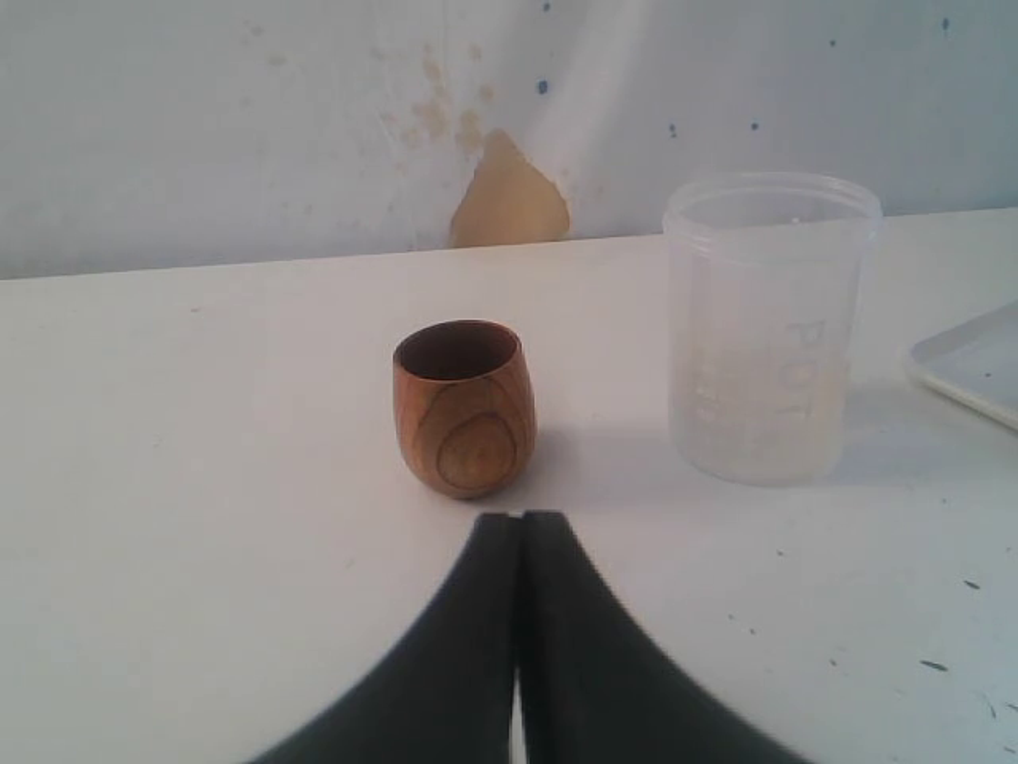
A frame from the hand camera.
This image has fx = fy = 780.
### Someone facing the camera is told to glance toward the frosted cup located at (769, 247). With 12 o'clock straight ahead, should they glance nearer 9 o'clock or 3 o'clock?
9 o'clock

### A robot computes the horizontal offset from the wooden cup located at (462, 381) to the frosted cup located at (769, 247) in image pixels, with x increasing rightward. Is that offset positive or negative?
Positive

